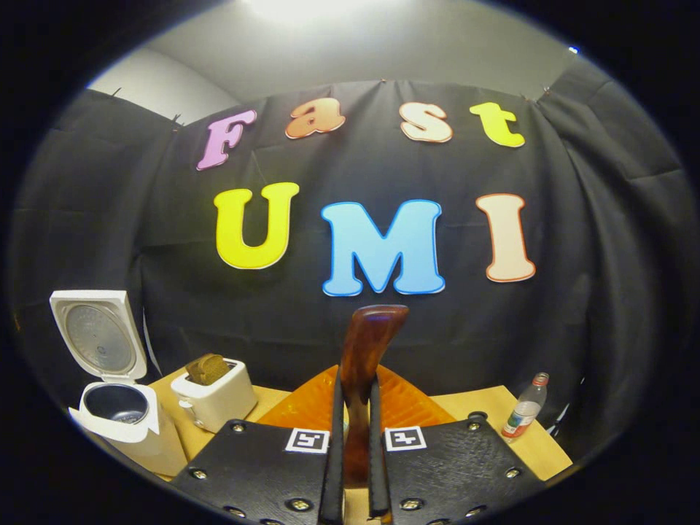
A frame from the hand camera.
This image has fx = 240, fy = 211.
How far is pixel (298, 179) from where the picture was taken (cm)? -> 69.9 centimeters.
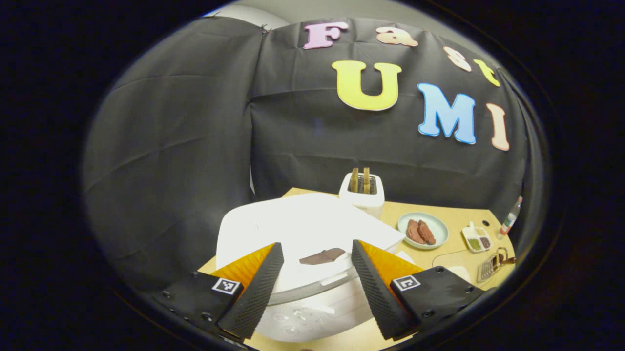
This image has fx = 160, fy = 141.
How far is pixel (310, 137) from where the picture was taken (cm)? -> 79.1 centimeters.
